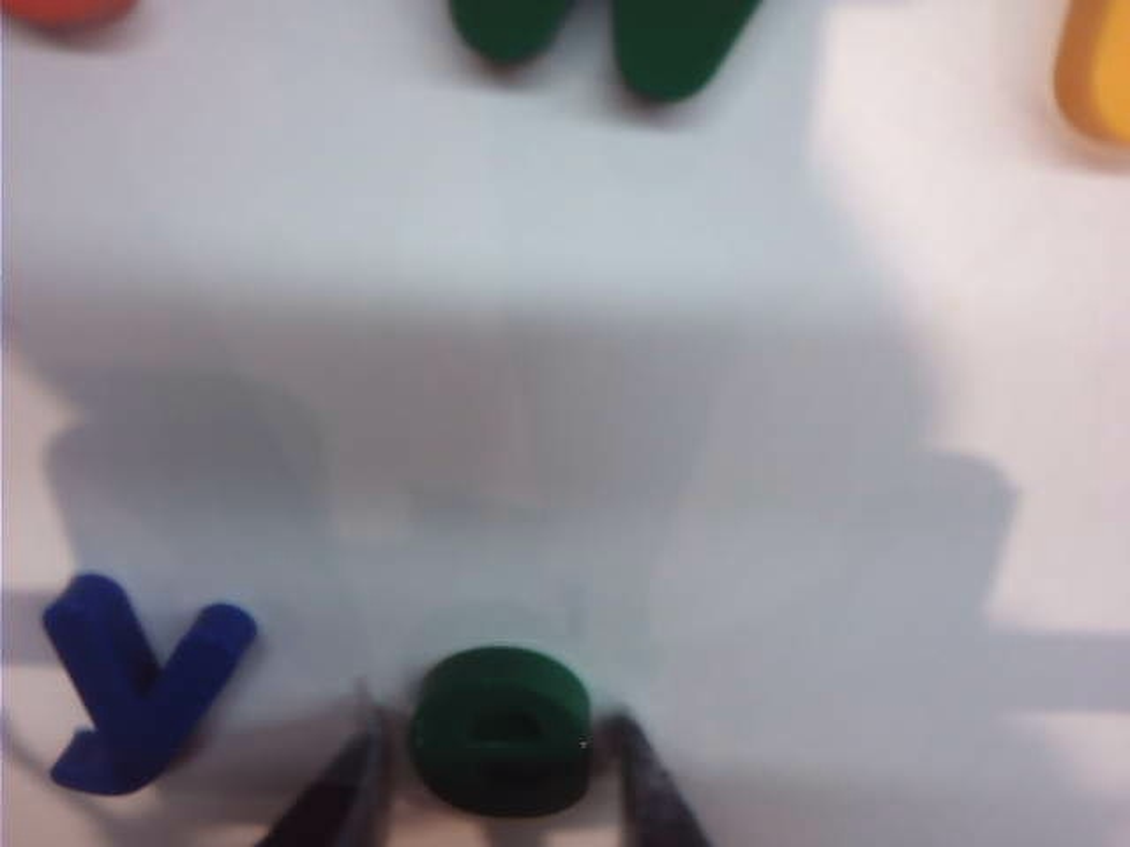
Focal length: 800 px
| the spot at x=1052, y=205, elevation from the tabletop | 0.000 metres |
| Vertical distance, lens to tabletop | 0.073 metres |
